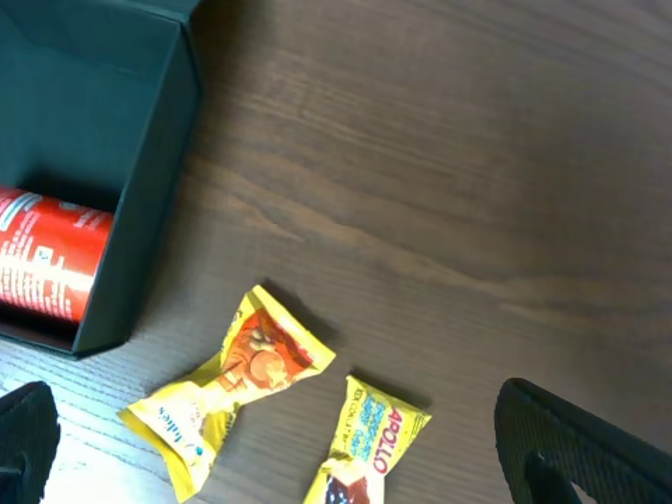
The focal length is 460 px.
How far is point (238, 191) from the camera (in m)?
0.31
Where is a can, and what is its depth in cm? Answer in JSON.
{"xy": [3, 244], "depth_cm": 23.0}
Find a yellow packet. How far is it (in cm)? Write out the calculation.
Pixel: (270, 354)
Edge pixels: (159, 450), (294, 320)
Span in pixels = sqrt((294 - 159)^2 + (450 - 320)^2) = 187 px
True span: about 10.8 cm
Distance from the camera = focal length * true span / span in pixels = 460 * 10.8 / 187 = 26.6 cm
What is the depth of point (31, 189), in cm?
30.2
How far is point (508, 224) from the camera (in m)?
0.31
